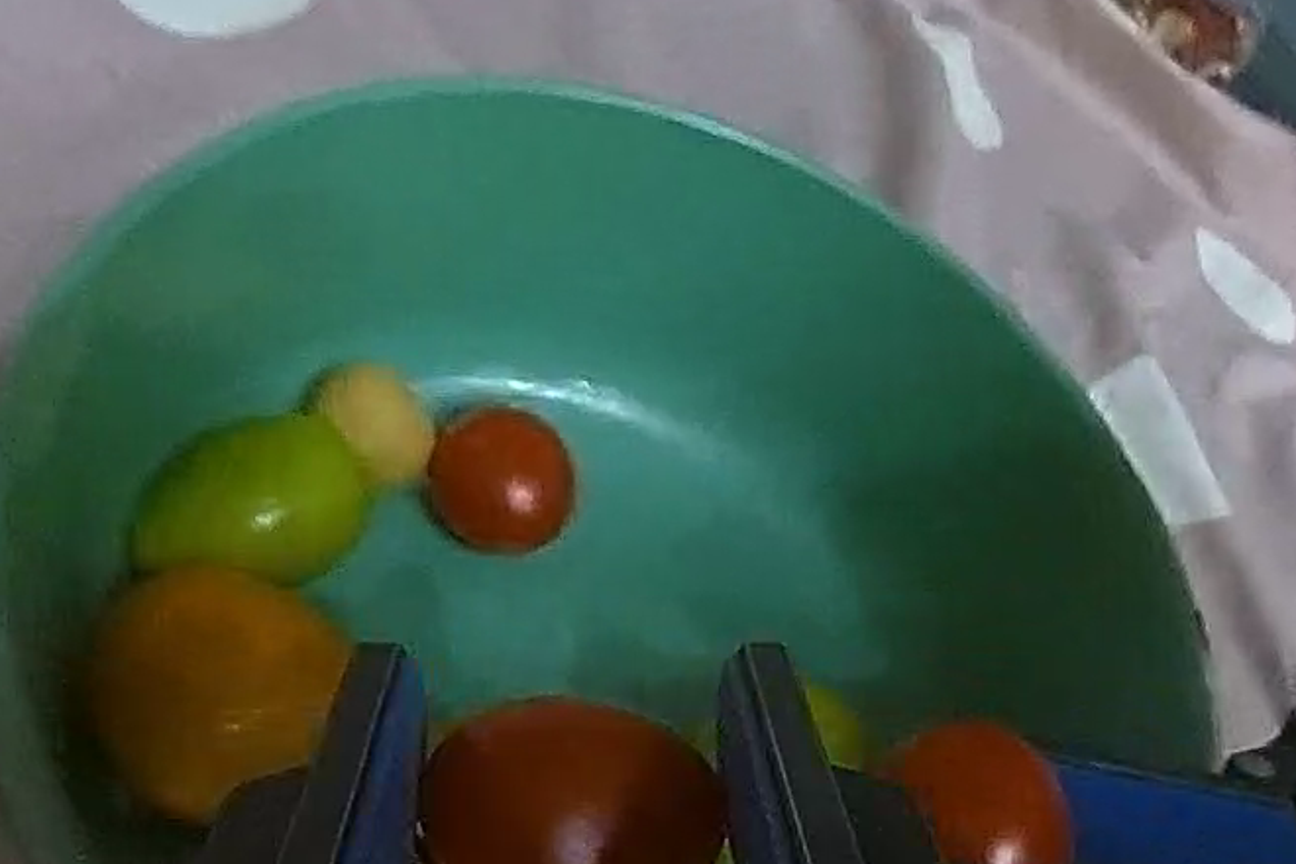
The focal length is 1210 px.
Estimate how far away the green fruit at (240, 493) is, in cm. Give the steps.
Real size ≈ 4.2 cm
Edge pixels: (151, 484), (370, 506)
Size in the image = √((370 − 151)² + (506 − 484)²) = 220 px
Depth = focal length × real size / size in the image = 1210 × 4.2 / 220 = 23.1 cm
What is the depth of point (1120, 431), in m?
0.382
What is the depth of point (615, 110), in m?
0.241
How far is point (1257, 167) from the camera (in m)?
0.544
